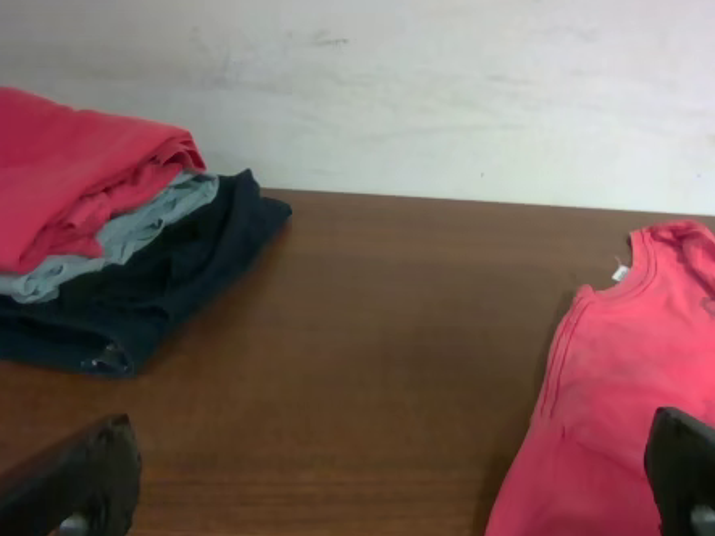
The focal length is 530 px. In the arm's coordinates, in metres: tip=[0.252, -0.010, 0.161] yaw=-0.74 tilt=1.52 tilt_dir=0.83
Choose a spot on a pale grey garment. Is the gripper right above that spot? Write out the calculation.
Pale grey garment: at (131, 230)
Going straight down, the gripper lands: below the image
Offset right in the image ≈ -0.196 m
Offset up in the image ≈ 0.291 m
Image right, in the arm's axes = (cos(yaw), sin(yaw)) = (cos(-0.74), sin(-0.74)) = (0.738, -0.674)
Image up, in the arm's axes = (-sin(yaw), cos(yaw)) = (0.674, 0.738)
Move = offset right · image right + offset up · image up = -0.196 · (0.738, -0.674) + 0.291 · (0.674, 0.738) = (0.051, 0.347) m
Goal = tip + move = (0.252, -0.010) + (0.051, 0.347) = (0.303, 0.337) m
Length of the move = √(0.051² + 0.347²) = 0.351 m
Lined up (within 0.02 m)? 0.351 ≥ 0.02, so no
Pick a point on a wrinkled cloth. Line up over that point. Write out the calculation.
Wrinkled cloth: at (96, 331)
Going straight down, the gripper lands: below the image
Offset right in the image ≈ -0.183 m
Offset up in the image ≈ 0.201 m
Image right, in the arm's axes = (cos(yaw), sin(yaw)) = (cos(-0.74), sin(-0.74)) = (0.738, -0.674)
Image up, in the arm's axes = (-sin(yaw), cos(yaw)) = (0.674, 0.738)
Move = offset right · image right + offset up · image up = -0.183 · (0.738, -0.674) + 0.201 · (0.674, 0.738) = (0.000, 0.272) m
Goal = tip + move = (0.252, -0.010) + (0.000, 0.272) = (0.252, 0.262) m
Length of the move = √(0.000² + 0.272²) = 0.272 m
Lined up to begin with (within 0.02 m)? 0.272 ≥ 0.02, so no
